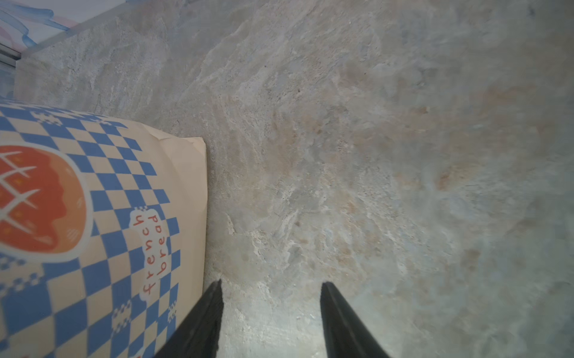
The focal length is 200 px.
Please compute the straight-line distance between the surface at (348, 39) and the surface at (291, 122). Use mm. 99 millimeters
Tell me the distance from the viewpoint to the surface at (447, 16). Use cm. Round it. 18 centimeters
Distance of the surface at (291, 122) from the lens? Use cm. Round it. 22 centimeters
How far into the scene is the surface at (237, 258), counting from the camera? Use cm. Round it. 23 centimeters
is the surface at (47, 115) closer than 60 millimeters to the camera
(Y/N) N
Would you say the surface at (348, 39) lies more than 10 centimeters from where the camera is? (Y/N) Y
